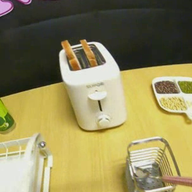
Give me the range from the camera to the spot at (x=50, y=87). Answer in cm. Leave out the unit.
74.9
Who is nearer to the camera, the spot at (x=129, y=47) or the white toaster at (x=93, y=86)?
white toaster at (x=93, y=86)
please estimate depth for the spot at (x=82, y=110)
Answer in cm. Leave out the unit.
47.0
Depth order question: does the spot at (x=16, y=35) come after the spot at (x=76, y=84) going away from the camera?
yes
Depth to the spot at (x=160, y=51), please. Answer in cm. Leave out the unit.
83.2
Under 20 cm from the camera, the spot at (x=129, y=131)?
no
